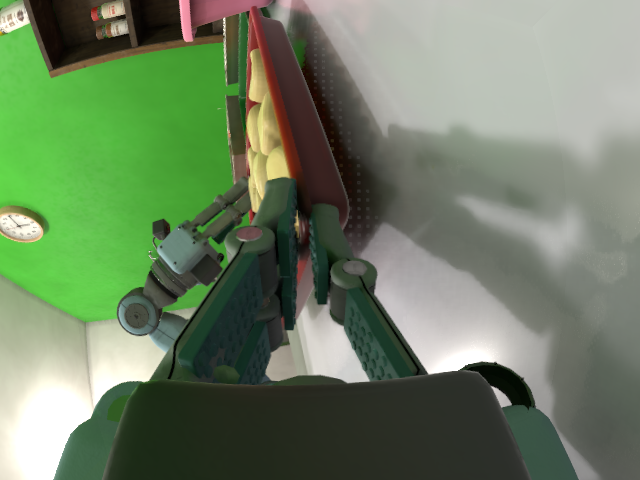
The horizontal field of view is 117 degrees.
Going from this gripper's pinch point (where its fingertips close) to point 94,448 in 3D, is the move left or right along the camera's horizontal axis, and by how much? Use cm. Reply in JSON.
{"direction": "left", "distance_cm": 2.6}

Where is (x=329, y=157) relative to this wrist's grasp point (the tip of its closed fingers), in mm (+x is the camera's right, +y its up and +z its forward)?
(12, 45, 33)

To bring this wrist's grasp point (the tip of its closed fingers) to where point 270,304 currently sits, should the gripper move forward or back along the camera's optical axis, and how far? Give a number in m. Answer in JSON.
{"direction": "back", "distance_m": 0.030}

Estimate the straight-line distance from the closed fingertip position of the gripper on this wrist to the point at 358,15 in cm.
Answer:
12.5

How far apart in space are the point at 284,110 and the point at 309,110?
2.7cm

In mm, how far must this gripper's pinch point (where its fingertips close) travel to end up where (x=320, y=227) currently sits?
14

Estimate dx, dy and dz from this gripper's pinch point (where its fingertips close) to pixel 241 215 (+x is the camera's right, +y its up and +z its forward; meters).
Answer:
(-0.102, 0.034, 0.295)

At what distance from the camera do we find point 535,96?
62 millimetres

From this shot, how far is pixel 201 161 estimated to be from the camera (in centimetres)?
124.9

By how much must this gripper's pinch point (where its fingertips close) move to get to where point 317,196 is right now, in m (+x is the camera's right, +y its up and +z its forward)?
(0.006, 0.021, 0.016)

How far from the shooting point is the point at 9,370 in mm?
1259

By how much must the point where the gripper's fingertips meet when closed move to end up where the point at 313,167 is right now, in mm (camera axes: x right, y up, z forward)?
(4, 37, 25)

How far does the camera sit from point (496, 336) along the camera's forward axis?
91 mm

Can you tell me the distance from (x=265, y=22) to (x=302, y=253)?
0.701 feet

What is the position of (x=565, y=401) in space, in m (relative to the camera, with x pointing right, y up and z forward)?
(0.069, -0.046, 0.061)

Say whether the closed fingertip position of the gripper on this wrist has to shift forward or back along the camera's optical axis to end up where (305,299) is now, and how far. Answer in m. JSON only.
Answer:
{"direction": "forward", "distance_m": 0.148}

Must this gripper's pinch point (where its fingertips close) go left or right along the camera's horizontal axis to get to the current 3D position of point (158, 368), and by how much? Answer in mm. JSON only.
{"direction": "left", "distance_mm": 25}

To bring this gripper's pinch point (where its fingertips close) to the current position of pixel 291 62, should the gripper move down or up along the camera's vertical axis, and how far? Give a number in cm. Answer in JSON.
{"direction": "up", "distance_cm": 12.9}

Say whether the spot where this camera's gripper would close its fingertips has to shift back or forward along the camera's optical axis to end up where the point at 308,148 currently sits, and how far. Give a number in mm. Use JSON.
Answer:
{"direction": "forward", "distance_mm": 31}

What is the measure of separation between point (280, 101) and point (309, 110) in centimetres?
2.4
